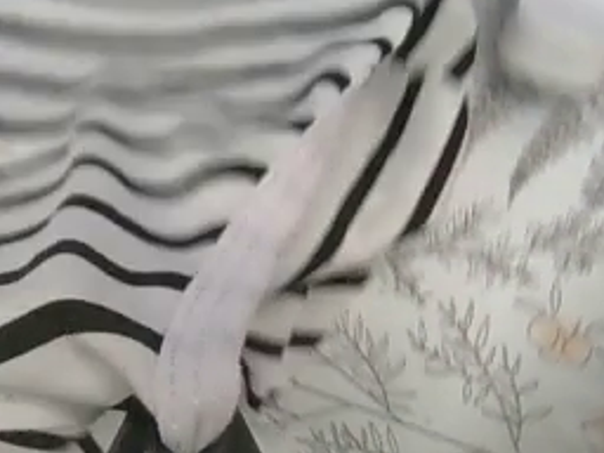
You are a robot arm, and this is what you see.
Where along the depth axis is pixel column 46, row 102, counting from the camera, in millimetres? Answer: Somewhere near 273 mm.
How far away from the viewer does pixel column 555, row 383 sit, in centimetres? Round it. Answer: Around 28 cm.
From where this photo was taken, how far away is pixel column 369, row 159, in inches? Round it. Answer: I'd estimate 11 in.
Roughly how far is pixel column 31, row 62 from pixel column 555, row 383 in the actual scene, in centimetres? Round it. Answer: I'd say 18 cm.
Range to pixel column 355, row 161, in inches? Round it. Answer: I'd say 11 in.
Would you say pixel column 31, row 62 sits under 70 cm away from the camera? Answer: yes
